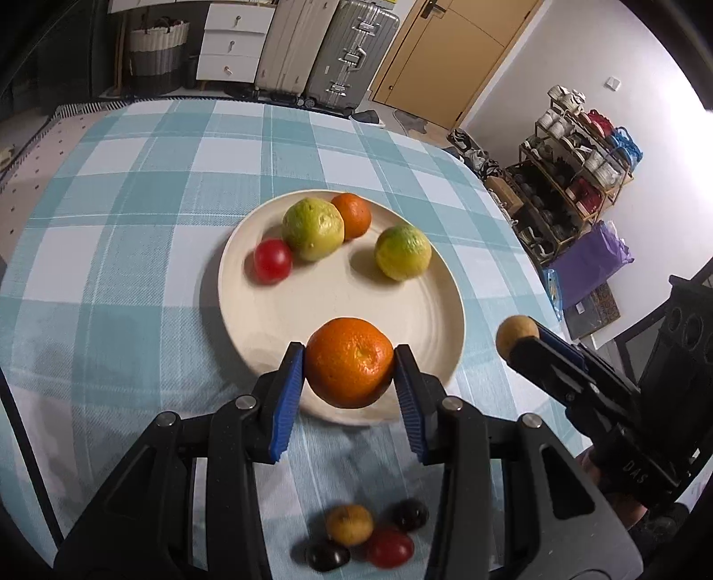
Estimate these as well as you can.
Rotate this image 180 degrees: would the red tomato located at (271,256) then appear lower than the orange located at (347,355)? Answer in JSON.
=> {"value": "yes"}
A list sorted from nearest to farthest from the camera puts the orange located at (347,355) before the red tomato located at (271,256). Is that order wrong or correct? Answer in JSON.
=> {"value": "correct"}
